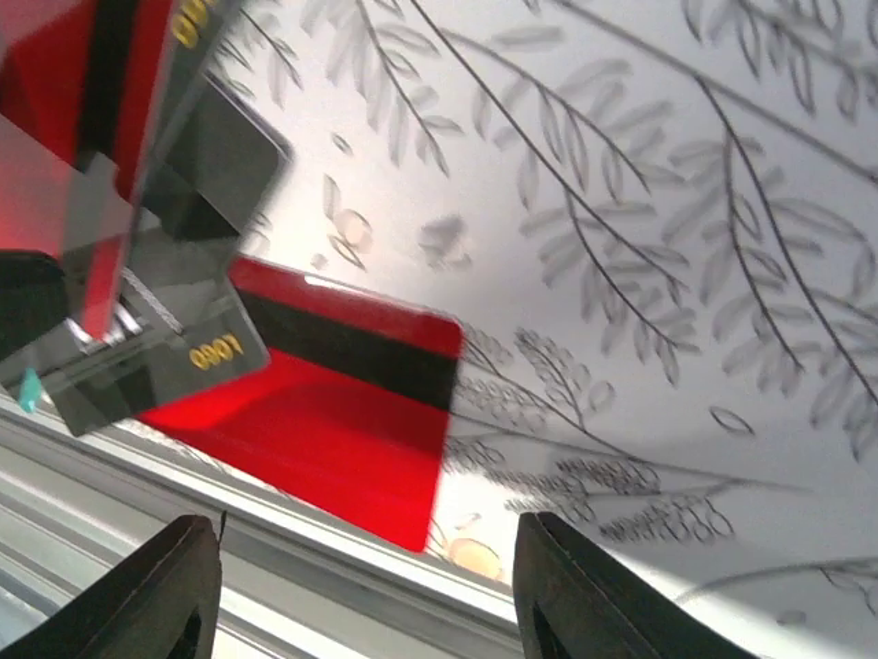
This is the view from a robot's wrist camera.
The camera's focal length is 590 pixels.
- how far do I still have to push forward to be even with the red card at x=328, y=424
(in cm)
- 2.8 centimeters along the approach axis.
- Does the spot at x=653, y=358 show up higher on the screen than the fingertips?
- Yes.
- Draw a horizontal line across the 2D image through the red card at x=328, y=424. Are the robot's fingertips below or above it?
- In the 2D image, the robot's fingertips are below the red card at x=328, y=424.
